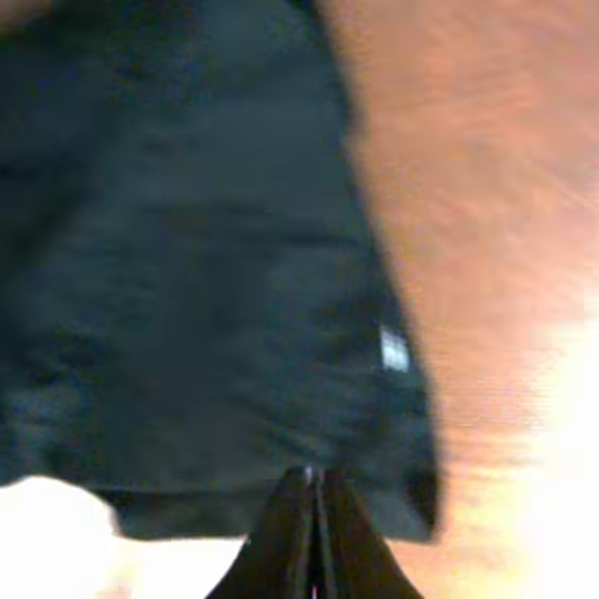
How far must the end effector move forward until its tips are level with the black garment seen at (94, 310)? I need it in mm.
The axial distance from the jaws to the black garment seen at (94, 310) is 209 mm.
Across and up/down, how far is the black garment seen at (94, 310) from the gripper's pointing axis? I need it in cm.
The sideways and vertical offset from the gripper's axis to the black garment seen at (94, 310) is 13 cm to the left and 7 cm down.
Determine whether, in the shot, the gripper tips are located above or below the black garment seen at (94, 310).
The gripper tips appear below the black garment seen at (94, 310) in the shot.
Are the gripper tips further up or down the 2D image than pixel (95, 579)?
In the 2D image, the gripper tips appear further up.
